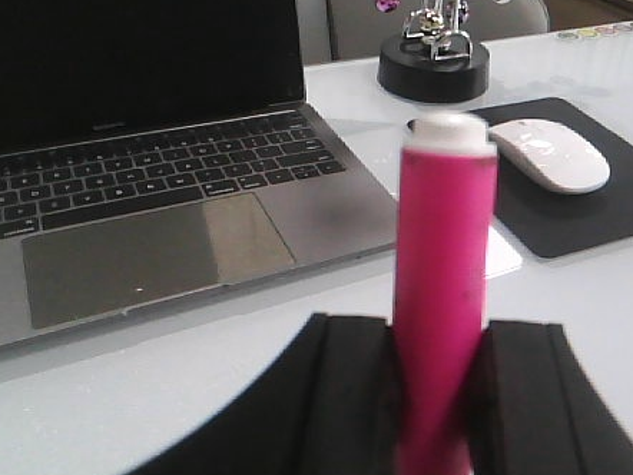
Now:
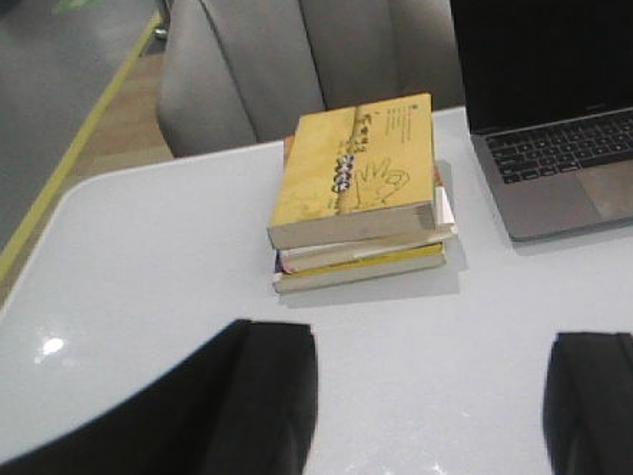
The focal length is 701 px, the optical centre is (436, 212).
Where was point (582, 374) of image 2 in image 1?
on the gripper
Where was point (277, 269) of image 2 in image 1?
out of view
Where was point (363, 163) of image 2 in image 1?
out of view
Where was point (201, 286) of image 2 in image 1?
out of view
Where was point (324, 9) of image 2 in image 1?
out of view
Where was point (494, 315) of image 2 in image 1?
out of view
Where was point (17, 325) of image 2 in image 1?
out of view
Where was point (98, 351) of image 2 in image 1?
out of view
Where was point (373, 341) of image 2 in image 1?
out of view
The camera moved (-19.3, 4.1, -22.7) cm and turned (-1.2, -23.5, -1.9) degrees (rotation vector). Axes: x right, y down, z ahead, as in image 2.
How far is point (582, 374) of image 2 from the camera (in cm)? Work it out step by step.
Same point in image 1: it moves with the camera, so can't triangulate
Depth: about 9.9 cm
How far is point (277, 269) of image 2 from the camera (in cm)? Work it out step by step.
Same point in image 1: out of view, so can't triangulate
Depth: about 62.8 cm
